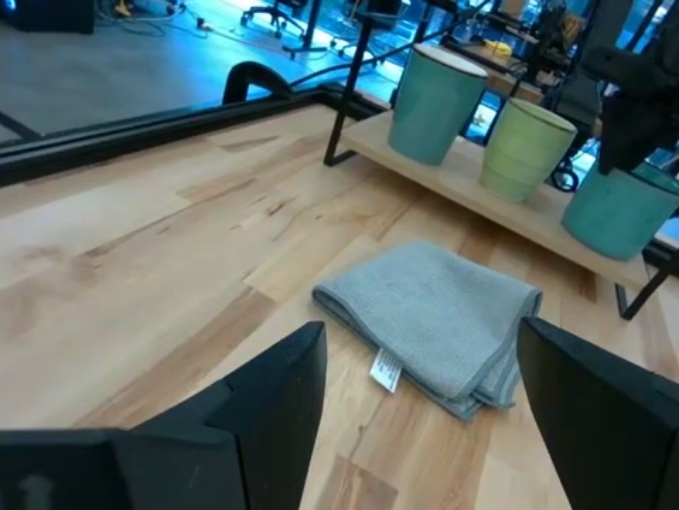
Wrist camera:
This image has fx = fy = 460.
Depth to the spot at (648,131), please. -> about 16.6 in
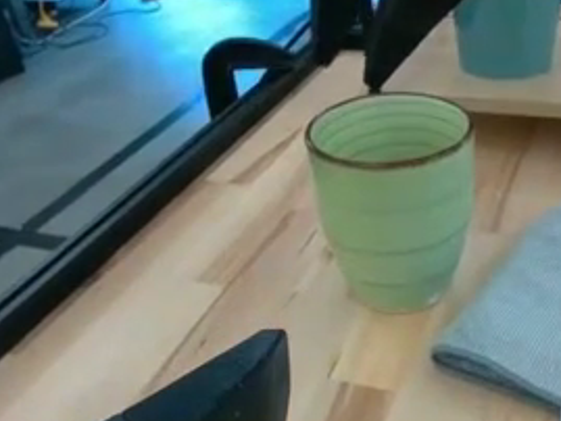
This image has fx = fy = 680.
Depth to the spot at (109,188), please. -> about 95.8 in
